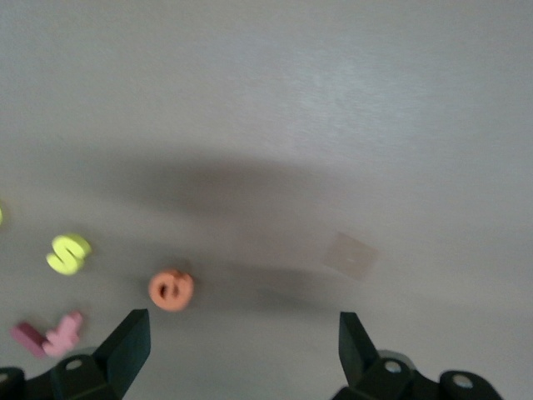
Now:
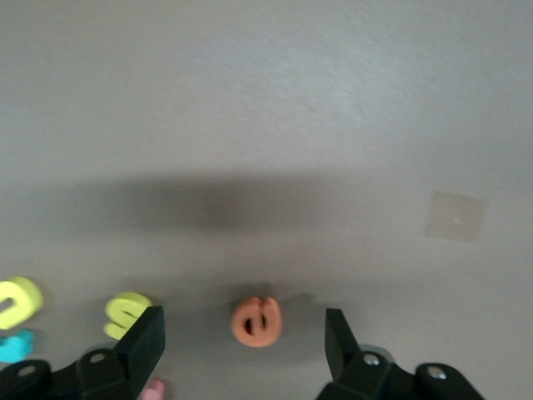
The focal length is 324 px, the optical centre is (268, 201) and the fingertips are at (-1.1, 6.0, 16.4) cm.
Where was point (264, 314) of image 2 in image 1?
[177, 285]
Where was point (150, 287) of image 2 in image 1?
[94, 236]
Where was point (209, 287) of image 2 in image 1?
[141, 251]
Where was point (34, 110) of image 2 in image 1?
[42, 67]
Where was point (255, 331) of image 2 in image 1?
[167, 296]
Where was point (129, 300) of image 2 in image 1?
[74, 242]
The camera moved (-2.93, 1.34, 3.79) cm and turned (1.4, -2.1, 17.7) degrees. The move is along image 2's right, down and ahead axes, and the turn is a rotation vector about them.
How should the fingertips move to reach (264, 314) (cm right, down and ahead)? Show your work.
Same point in image 1: (177, 285)
Lens distortion: small
Without the rotation = (177, 285) rotated by (-1.4, 2.1, -17.7) degrees = (220, 315)
Disparity in x = 220 - 264 = -44 px
Pixels from centre = 220 - 268 = -48 px
Depth = (focal length · move right - pixels from centre · move ahead) / disparity = (324 · (-2.93) - (-48) · 3.79) / (-44) = (-949.32 - (-181.92)) / (-44) = -767.4 / (-44) = 17.4 cm
Right of the camera = (x - centre x) · depth / focal length = (264 - 268) · 17.4 / 324 = -0.2 cm
Down from the camera = (y - centre y) · depth / focal length = (314 - 201) · 17.4 / 324 = 6.1 cm
From the fingertips = (right, down, depth) - fingertips = (-0.2, 6.1, 17.4) - (-1.1, 6.0, 16.4) = (0.9, 0.1, 1.0) cm
Between the fingers? maybe
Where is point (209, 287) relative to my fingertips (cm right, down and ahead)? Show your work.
Same point in image 1: (141, 251)
Lens distortion: small
Without the rotation = (141, 251) rotated by (-1.4, 2.1, -17.7) degrees = (176, 293)
Disparity in x = 176 - 209 = -33 px
Pixels from centre = 176 - 268 = -92 px
Depth = (focal length · move right - pixels from centre · move ahead) / disparity = (324 · (-2.93) - (-92) · 3.79) / (-33) = (-949.32 - (-348.68)) / (-33) = -600.64 / (-33) = 18.2 cm
Right of the camera = (x - centre x) · depth / focal length = (209 - 268) · 18.2 / 324 = -3.3 cm
Down from the camera = (y - centre y) · depth / focal length = (287 - 201) · 18.2 / 324 = 4.8 cm
From the fingertips = (right, down, depth) - fingertips = (-3.3, 4.8, 18.2) - (-1.1, 6.0, 16.4) = (-2.2, -1.2, 1.8) cm
Between the fingers? no
